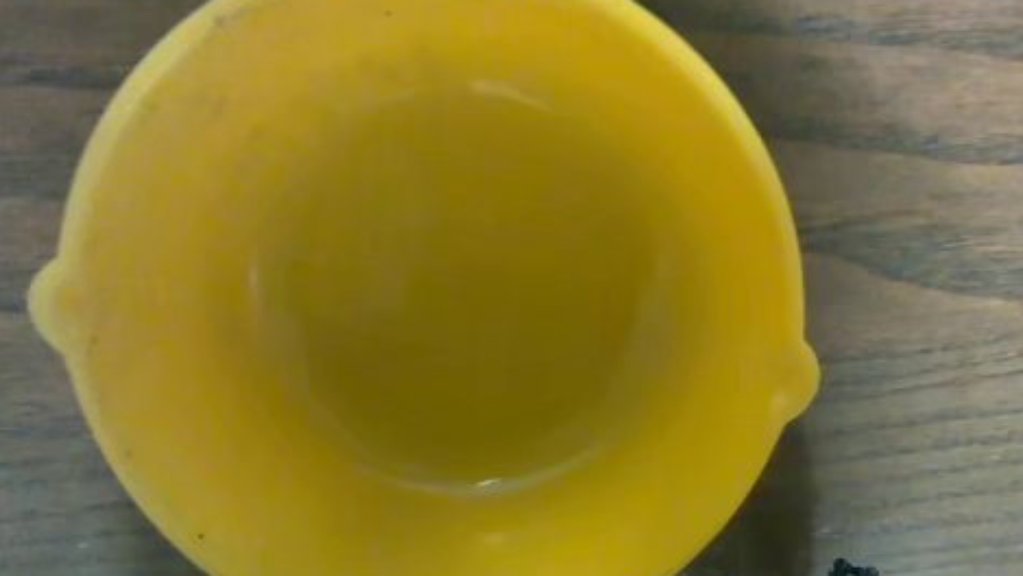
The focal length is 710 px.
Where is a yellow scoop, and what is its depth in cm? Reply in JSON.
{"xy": [417, 291], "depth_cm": 8.9}
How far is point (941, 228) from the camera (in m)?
0.103
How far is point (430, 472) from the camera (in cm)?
9.0
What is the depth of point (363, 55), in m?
0.074
